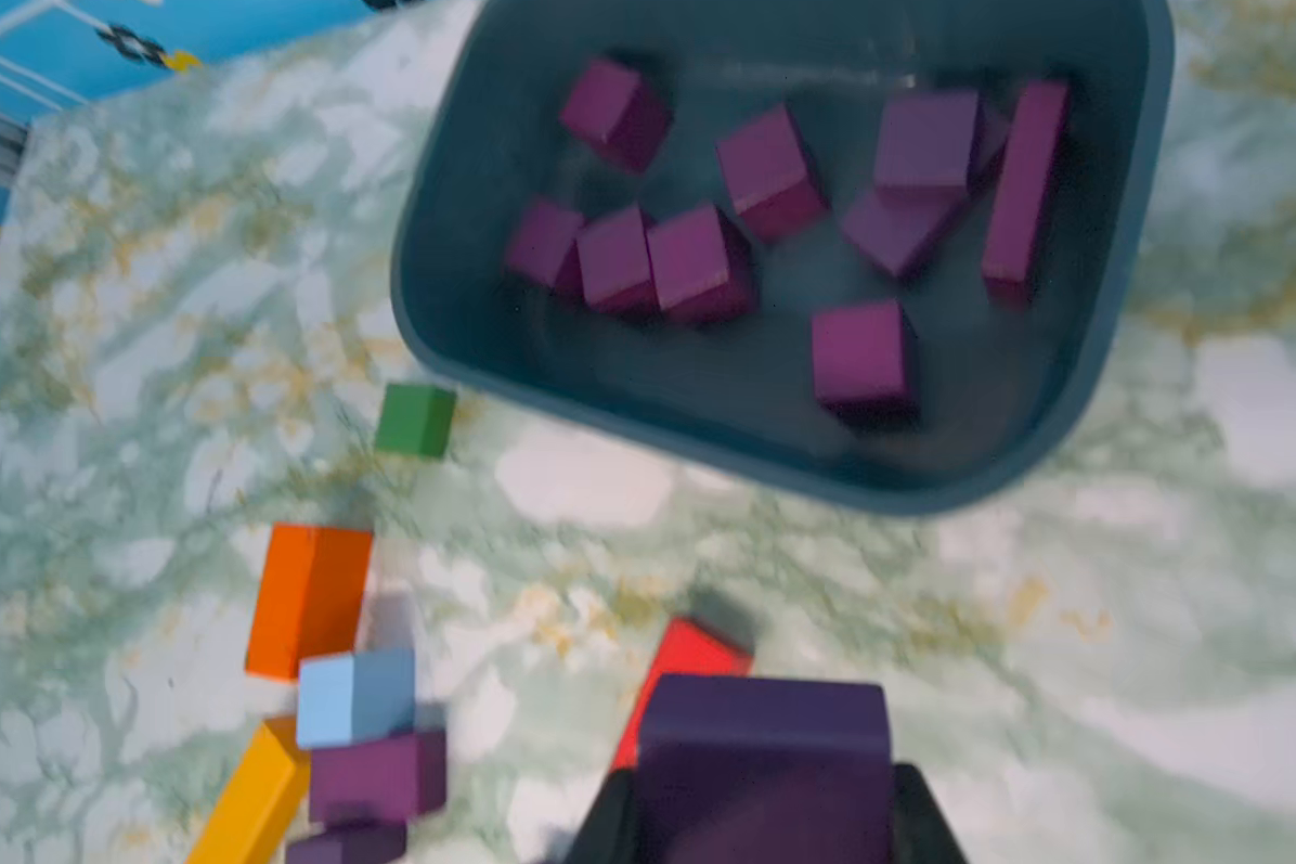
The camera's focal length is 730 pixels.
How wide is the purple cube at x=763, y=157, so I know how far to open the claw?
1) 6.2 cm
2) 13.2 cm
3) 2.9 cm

3

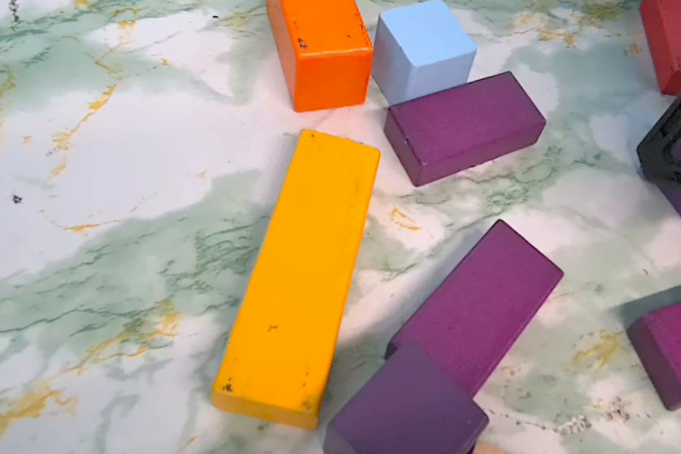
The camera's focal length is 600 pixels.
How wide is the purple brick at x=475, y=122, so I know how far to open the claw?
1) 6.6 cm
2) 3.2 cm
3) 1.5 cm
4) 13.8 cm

2

